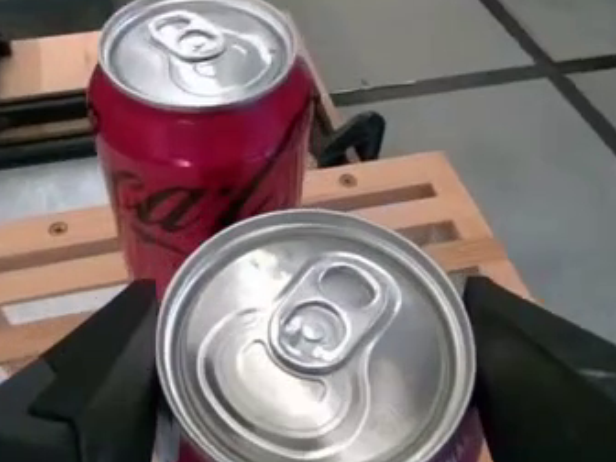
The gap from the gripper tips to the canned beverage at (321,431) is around 2.3 centimeters.
